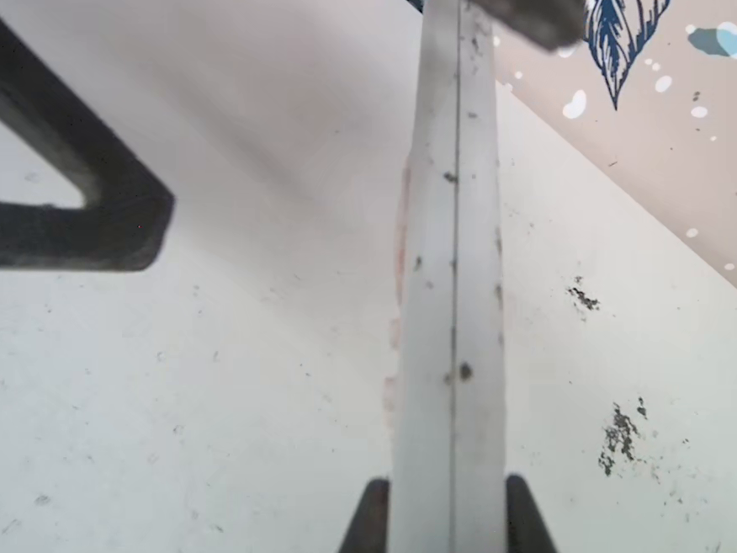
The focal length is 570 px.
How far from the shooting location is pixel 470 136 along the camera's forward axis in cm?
9.9

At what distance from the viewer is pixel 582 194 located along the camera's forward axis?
464 mm

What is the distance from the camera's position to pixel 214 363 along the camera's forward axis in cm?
29.1

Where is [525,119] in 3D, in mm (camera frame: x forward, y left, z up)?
(473, -139, 129)

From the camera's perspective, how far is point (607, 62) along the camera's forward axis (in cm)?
44.3

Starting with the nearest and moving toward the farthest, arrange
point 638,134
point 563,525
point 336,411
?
point 336,411, point 563,525, point 638,134

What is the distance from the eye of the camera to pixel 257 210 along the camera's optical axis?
1.089 feet

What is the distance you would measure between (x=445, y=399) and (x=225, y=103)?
1.023 feet

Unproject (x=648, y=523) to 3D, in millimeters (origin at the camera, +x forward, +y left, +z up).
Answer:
(356, -175, -141)

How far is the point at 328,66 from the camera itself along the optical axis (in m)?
0.401

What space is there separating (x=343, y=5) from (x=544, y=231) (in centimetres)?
23.1

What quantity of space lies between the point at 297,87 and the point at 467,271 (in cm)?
32.2

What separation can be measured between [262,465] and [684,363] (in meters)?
0.330

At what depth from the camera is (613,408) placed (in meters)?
0.383

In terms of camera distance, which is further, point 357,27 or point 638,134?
point 638,134

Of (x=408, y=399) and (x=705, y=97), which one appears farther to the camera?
(x=705, y=97)

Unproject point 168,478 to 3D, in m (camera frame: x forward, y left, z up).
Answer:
(0.266, 0.080, -0.076)

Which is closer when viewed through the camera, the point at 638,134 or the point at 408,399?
the point at 408,399

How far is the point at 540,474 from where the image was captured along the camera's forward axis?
0.339 meters

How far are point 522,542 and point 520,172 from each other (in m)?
0.391

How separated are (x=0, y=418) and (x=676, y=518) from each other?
37.0 centimetres

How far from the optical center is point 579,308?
1.337 feet

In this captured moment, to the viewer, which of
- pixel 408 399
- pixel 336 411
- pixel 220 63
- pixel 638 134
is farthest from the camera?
pixel 638 134
